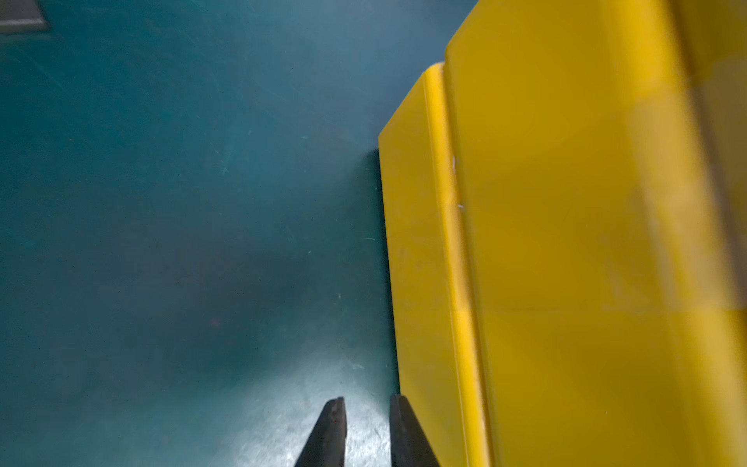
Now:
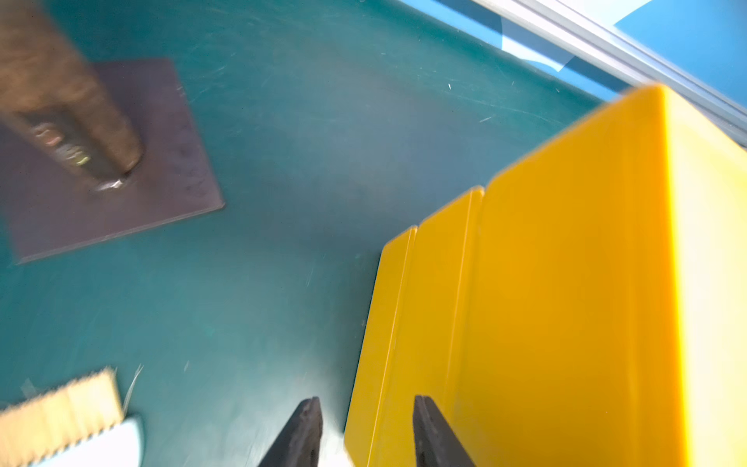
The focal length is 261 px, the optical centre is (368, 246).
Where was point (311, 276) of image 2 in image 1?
[216, 173]
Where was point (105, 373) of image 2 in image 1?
out of view
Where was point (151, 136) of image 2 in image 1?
out of view
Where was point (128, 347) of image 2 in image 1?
out of view
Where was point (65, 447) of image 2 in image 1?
out of view
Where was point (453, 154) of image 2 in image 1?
[427, 22]
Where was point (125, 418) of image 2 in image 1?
out of view
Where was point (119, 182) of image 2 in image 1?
out of view
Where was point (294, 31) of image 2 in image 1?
out of view
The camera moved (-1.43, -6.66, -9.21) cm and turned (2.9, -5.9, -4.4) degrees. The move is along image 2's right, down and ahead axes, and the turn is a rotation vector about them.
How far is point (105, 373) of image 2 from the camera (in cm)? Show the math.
Match in image 1: out of view, so can't triangulate
Depth ≈ 19.4 cm
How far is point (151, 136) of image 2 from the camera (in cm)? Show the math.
Match in image 1: out of view, so can't triangulate
Depth ≈ 23.3 cm
